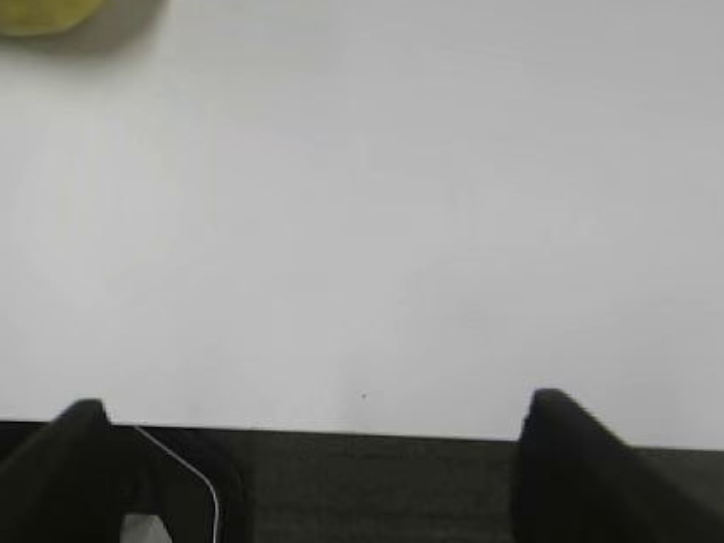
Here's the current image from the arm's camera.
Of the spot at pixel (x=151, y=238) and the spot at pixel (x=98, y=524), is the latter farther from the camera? no
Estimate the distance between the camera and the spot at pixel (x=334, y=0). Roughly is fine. approximately 28 centimetres
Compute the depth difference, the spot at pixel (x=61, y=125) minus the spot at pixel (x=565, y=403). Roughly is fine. approximately 16 centimetres
